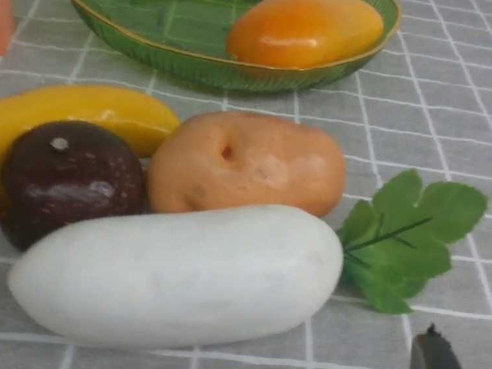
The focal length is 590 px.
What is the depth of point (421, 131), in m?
0.407
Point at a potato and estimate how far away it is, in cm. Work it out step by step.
Location: (238, 160)
Endpoints: (151, 160), (345, 166)
Apparent size = √((345 - 151)² + (166 - 160)²) = 194 px
Actual size ≈ 9.0 cm
Distance = focal length · actual size / apparent size = 590 · 9.0 / 194 = 27.4 cm
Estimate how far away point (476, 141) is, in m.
0.411
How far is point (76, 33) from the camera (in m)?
0.423
